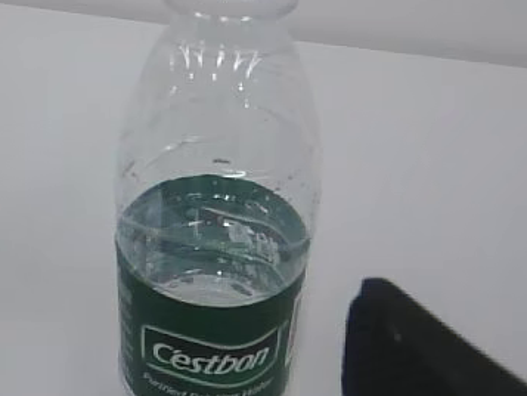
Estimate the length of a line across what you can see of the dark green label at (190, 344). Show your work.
Actual size ≈ 5.3 cm
Edges: (121, 335), (290, 357)
Size in pixels = √((290 − 121)² + (357 − 335)²) = 170 px
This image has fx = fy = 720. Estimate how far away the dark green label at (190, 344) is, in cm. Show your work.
Depth = focal length × actual size / size in pixels = 720 × 5.3 / 170 = 22.4 cm
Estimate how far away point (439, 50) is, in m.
0.507
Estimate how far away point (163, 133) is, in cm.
21.9
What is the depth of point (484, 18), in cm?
48.5
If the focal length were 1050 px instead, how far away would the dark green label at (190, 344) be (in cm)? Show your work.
Depth = focal length × actual size / size in pixels = 1050 × 5.3 / 170 = 32.7 cm
